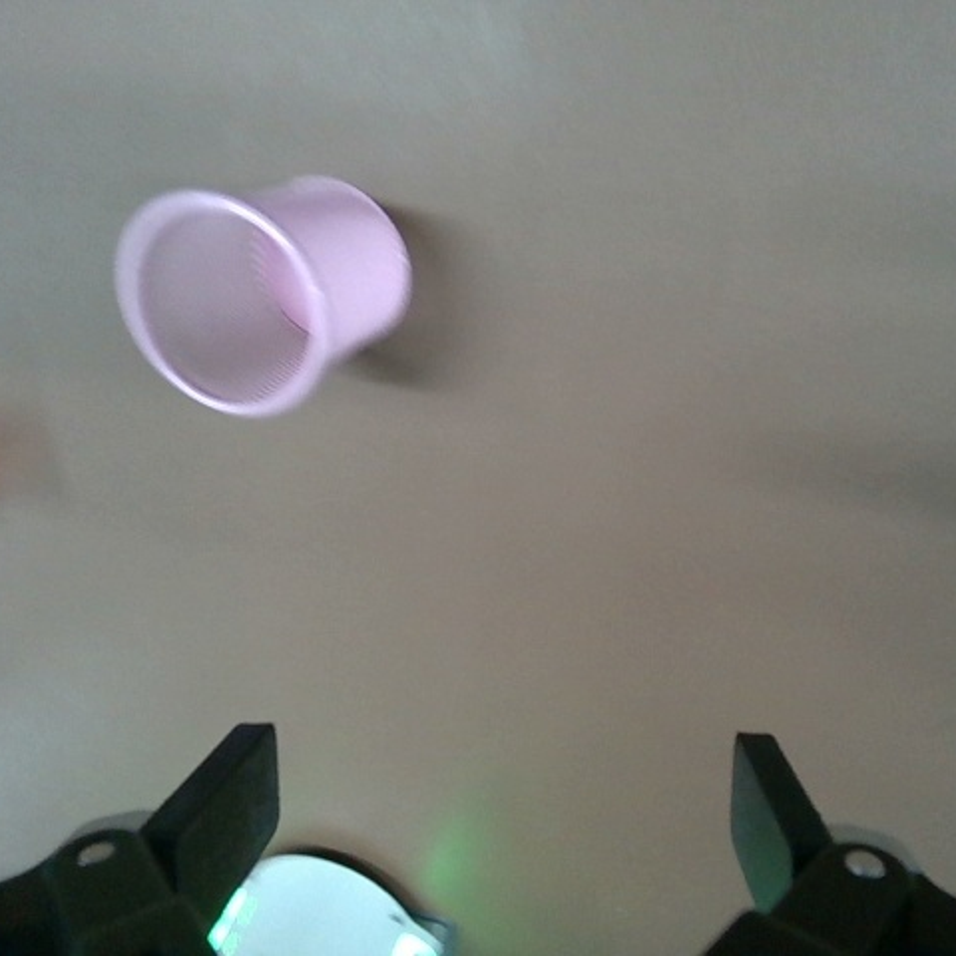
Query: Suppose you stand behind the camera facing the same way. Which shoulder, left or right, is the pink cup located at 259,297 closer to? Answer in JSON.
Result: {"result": "left"}
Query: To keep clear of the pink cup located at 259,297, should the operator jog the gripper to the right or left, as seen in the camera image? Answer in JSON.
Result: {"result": "right"}
